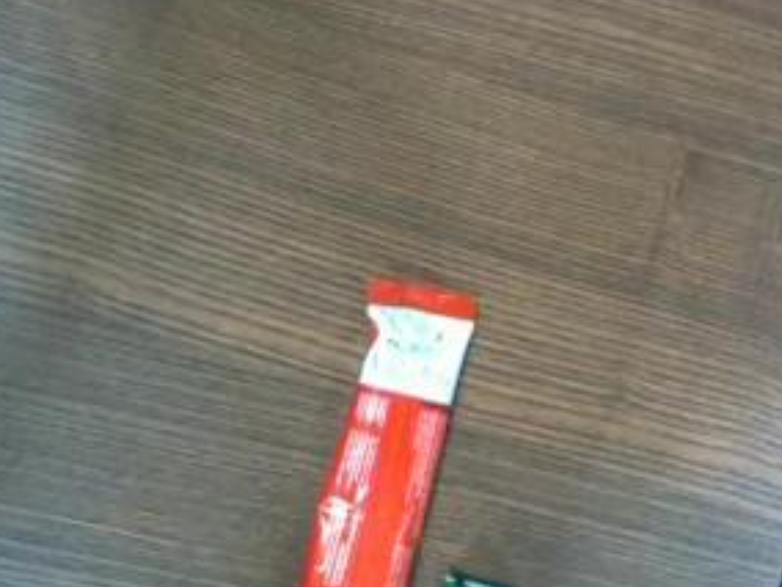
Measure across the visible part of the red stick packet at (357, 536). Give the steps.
True size: about 2.8 cm
Endpoints: (315, 526), (413, 551)
Size in pixels = sqrt((413 - 315)^2 + (551 - 526)^2) = 101 px
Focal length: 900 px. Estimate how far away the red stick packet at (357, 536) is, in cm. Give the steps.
Depth = focal length * true size / size in pixels = 900 * 2.8 / 101 = 25.0 cm
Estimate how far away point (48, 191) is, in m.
0.252
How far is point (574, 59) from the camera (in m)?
0.276
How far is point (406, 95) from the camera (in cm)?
26.8
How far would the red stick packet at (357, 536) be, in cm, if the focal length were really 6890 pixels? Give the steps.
Depth = focal length * true size / size in pixels = 6890 * 2.8 / 101 = 191.0 cm
